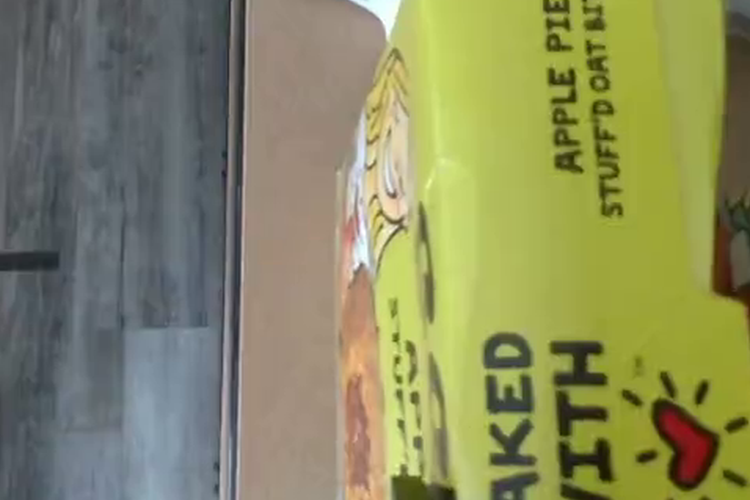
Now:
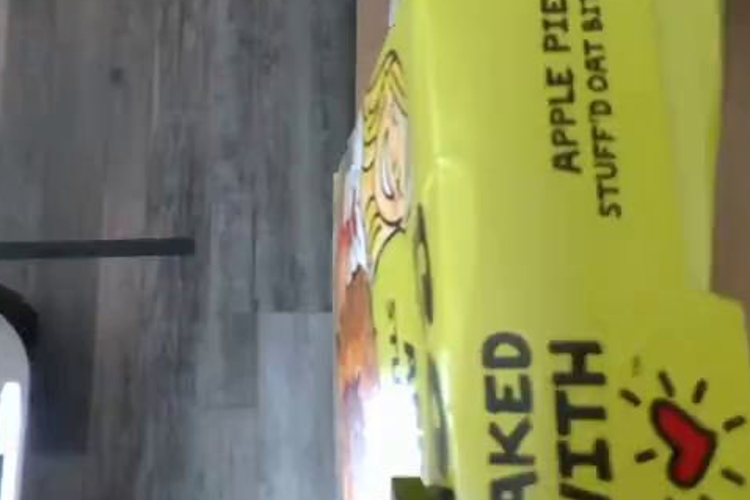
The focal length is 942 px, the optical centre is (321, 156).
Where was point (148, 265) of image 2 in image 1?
[6, 280]
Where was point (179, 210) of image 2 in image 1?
[42, 222]
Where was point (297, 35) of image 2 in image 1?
[170, 40]
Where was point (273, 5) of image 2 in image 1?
[146, 9]
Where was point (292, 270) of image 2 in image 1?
[162, 284]
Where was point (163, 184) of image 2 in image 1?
[25, 194]
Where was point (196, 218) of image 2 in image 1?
[61, 230]
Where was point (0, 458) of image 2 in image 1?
out of view
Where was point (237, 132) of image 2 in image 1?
[106, 140]
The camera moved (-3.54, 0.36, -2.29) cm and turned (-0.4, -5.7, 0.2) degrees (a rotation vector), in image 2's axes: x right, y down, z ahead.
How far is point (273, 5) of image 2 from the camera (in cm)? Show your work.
Same point in image 1: (146, 9)
Lens distortion: small
With the camera's turn undone = (146, 9) rotated by (0.4, 5.7, -0.2) degrees = (241, 5)
Disparity in x = 241 - 273 = -32 px
Pixels from centre = 241 - 321 = -80 px
Depth = (focal length × move right - pixels from centre × move ahead) / disparity = (942 × (-3.54) - (-80) × (-2.29)) / (-32) = (-3334.68 - 183.2) / (-32) = -3517.88 / (-32) = 109.9 cm
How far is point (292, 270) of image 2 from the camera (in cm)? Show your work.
Same point in image 1: (162, 284)
Lens distortion: small
With the camera's turn undone = (162, 284) rotated by (0.4, 5.7, -0.2) degrees = (258, 276)
Disparity in x = 258 - 292 = -34 px
Pixels from centre = 258 - 321 = -63 px
Depth = (focal length × move right - pixels from centre × move ahead) / disparity = (942 × (-3.54) - (-63) × (-2.29)) / (-34) = (-3334.68 - 144.27) / (-34) = -3478.95 / (-34) = 102.3 cm
